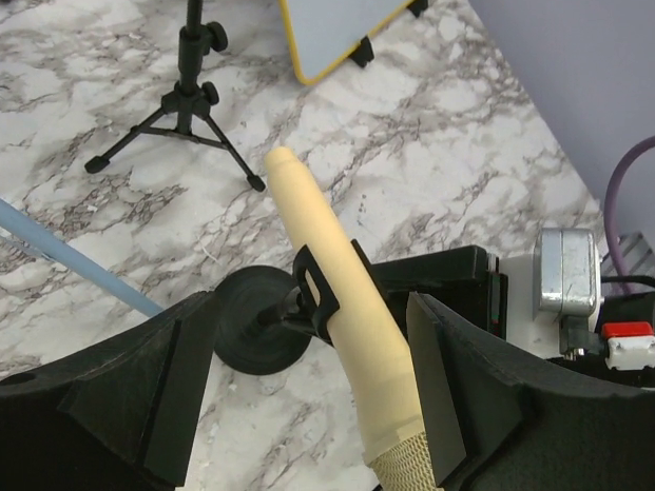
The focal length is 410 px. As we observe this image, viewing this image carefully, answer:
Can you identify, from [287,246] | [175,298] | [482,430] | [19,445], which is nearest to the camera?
[19,445]

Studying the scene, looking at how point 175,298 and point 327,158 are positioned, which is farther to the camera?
point 327,158

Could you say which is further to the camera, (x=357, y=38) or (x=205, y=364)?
(x=357, y=38)

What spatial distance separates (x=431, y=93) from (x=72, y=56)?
447 mm

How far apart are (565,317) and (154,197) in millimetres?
381

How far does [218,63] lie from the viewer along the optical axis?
48.5 cm

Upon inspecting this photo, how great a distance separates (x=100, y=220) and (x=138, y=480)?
367 millimetres

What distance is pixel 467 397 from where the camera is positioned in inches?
3.45

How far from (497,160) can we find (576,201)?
0.161 metres

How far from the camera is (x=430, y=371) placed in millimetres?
119

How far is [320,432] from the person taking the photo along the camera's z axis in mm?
426

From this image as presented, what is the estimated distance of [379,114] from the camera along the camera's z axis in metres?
0.551

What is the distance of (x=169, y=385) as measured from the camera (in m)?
0.105

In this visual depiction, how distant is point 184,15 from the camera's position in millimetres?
485

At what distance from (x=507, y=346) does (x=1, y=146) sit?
467mm

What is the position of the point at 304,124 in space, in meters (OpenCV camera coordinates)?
(-0.028, -0.147, 0.507)

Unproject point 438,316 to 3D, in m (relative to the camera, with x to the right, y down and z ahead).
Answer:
(0.031, 0.020, 0.116)

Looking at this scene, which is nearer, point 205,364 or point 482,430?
point 482,430

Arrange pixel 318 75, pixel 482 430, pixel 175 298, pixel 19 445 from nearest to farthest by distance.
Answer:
pixel 19 445
pixel 482 430
pixel 175 298
pixel 318 75

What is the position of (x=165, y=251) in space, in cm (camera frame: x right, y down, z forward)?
(-16.3, 0.6, 41.5)

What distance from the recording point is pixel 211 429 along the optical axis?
1.282 feet

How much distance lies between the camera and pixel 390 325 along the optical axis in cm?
20.1

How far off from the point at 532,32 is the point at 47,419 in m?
0.770
